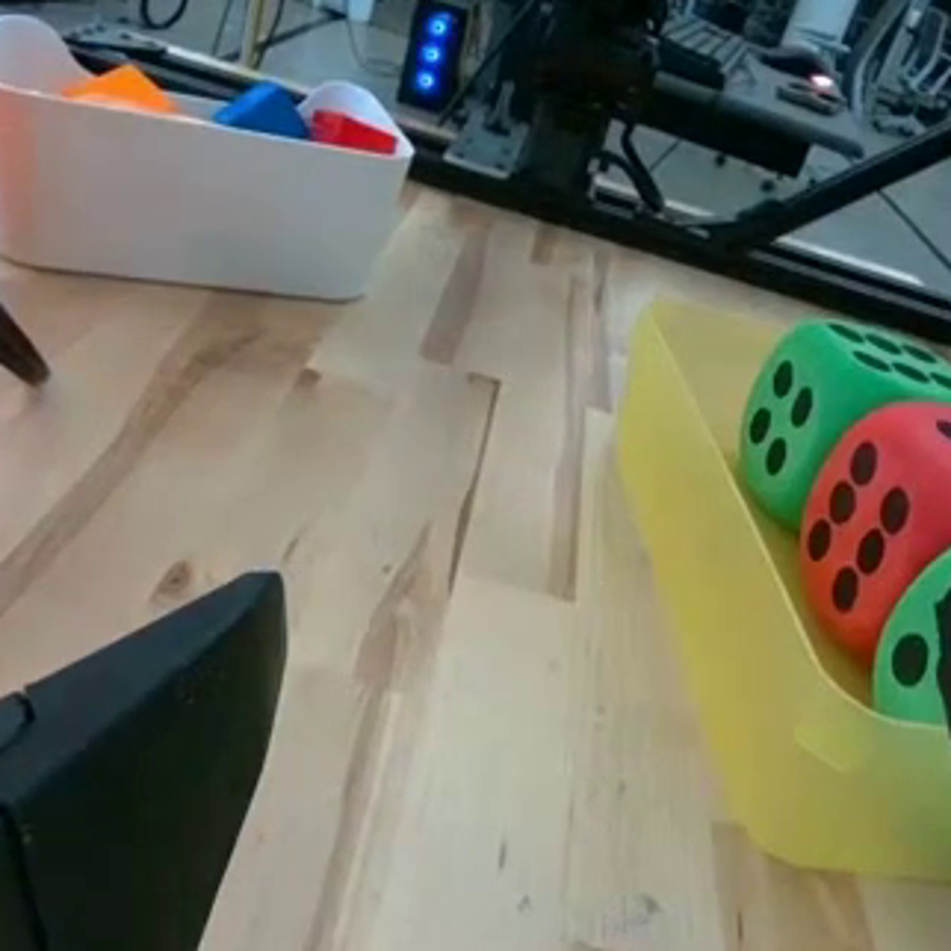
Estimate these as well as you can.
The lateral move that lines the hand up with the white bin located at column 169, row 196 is 17.2 cm to the left.
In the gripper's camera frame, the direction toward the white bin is up.
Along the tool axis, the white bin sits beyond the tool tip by 35.2 cm.
